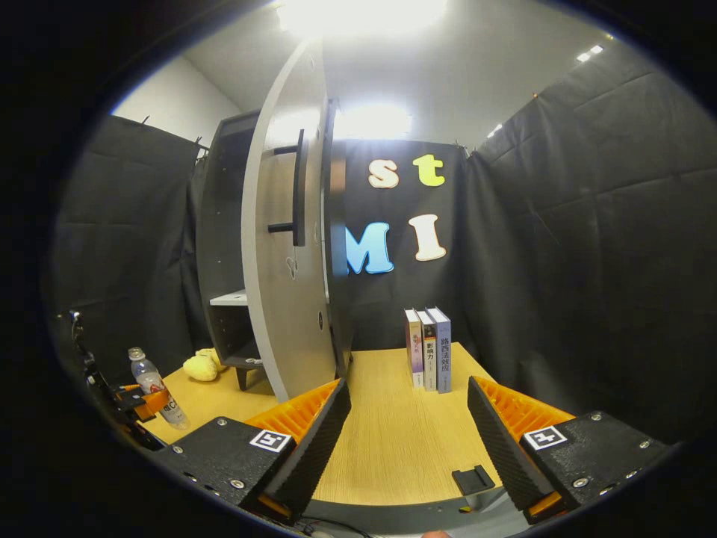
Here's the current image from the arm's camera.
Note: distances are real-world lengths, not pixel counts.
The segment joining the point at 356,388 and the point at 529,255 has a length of 325 millimetres.
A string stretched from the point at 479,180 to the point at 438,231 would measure 152 millimetres.
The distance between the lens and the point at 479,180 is 413 millimetres.
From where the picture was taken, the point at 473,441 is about 138 millimetres away.
